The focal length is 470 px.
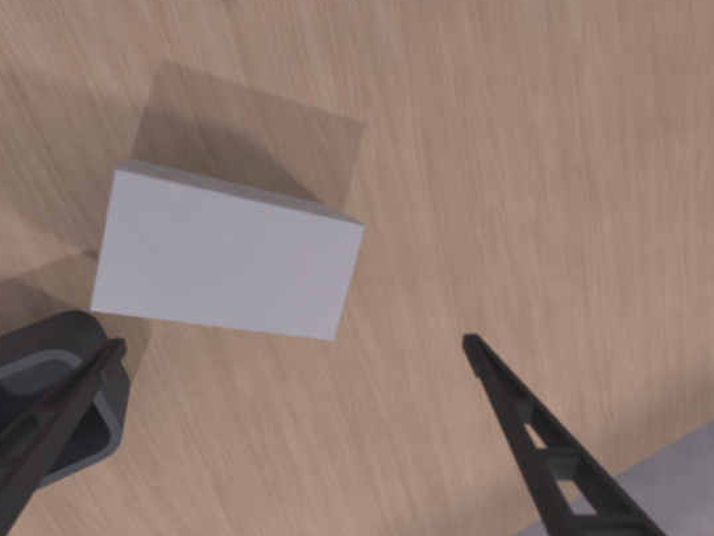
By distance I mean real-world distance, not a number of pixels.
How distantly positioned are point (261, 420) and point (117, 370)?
0.11 m

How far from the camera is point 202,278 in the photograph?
9.28 inches

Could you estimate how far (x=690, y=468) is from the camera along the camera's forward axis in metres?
0.65

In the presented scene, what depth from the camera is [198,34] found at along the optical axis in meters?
0.27

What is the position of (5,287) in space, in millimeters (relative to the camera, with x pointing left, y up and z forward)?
(208, -12, 273)

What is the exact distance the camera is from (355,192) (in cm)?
33.5

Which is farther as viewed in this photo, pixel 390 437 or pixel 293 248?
pixel 390 437

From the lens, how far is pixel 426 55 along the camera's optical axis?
12.83 inches

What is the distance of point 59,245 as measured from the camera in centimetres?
27.7

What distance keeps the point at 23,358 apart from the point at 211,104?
0.17m

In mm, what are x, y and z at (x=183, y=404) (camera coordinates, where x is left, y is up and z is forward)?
(122, -97, 333)

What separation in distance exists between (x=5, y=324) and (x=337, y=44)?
0.27 metres

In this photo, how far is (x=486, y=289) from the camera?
400 millimetres

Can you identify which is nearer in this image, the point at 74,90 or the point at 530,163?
the point at 74,90

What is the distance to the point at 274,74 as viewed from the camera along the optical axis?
29.4cm

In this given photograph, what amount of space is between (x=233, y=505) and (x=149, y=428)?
96 millimetres
